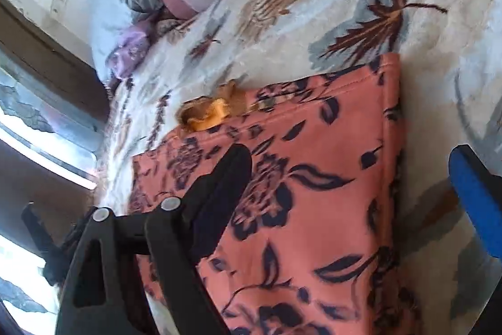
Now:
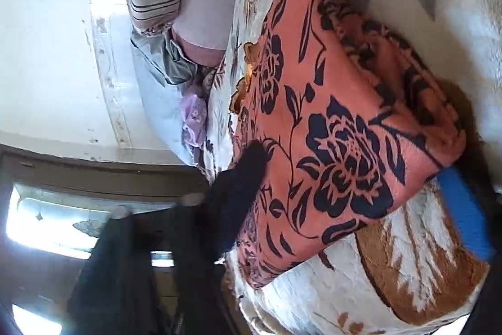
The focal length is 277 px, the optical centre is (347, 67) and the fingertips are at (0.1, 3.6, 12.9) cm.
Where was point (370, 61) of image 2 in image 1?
[390, 329]
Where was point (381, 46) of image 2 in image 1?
[404, 318]
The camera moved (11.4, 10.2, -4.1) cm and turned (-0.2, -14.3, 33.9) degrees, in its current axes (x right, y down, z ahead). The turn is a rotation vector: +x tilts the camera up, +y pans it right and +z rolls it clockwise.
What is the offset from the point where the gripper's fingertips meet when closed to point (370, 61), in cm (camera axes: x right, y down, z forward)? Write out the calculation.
Match in image 1: (390, 329)
Lens distortion: too large to triangulate
Depth: about 11.9 cm
Right of the camera = (x - centre x) * depth / focal length = (370 - 347) * 11.9 / 277 = 1.0 cm
Down from the camera = (y - centre y) * depth / focal length = (61 - 67) * 11.9 / 277 = -0.3 cm
Offset = (right, down, depth) - fingertips = (1.0, -0.3, 11.9) - (0.1, 3.6, 12.9) = (0.9, -3.9, -1.0) cm
Between the fingers? no
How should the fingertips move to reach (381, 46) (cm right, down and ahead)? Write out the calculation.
Match in image 1: (404, 318)
Lens distortion: too large to triangulate
Depth: about 12.4 cm
Right of the camera = (x - centre x) * depth / focal length = (381 - 347) * 12.4 / 277 = 1.5 cm
Down from the camera = (y - centre y) * depth / focal length = (46 - 67) * 12.4 / 277 = -0.9 cm
Offset = (right, down, depth) - fingertips = (1.5, -0.9, 12.4) - (0.1, 3.6, 12.9) = (1.4, -4.5, -0.5) cm
Between the fingers? no
